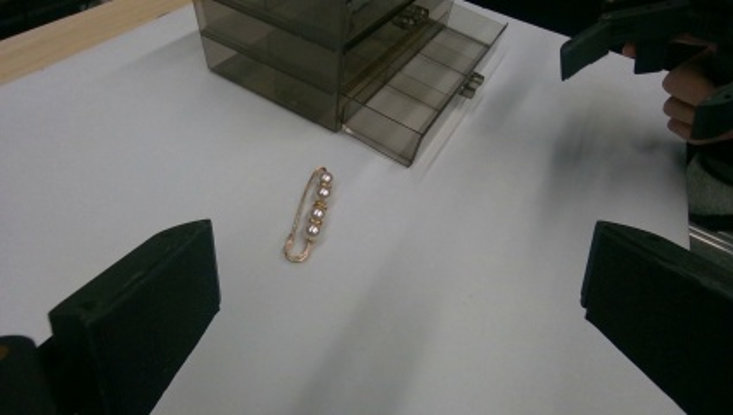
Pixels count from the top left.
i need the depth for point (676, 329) 61 millimeters
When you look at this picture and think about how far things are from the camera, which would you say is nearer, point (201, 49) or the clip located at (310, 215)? the clip located at (310, 215)
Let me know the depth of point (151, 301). 66 millimeters
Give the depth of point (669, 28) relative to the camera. 240 millimeters
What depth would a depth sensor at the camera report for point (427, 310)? 220 millimeters
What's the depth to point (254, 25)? 267 millimeters
